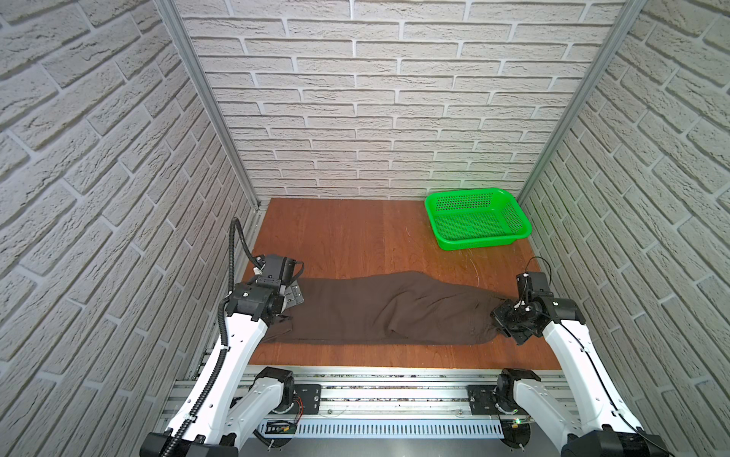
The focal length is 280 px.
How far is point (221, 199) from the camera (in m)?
1.000
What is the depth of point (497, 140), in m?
1.054
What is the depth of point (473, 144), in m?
1.067
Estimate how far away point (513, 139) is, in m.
1.047
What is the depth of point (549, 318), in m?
0.530
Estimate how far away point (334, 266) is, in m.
1.041
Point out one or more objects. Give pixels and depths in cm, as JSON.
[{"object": "green plastic basket", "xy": [473, 218], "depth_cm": 119.9}]
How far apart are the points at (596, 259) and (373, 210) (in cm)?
80.9
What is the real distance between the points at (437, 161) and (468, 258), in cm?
40.5
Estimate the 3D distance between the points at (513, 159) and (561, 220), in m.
0.305
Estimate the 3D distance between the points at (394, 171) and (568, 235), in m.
0.683
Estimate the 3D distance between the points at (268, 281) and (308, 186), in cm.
71.8
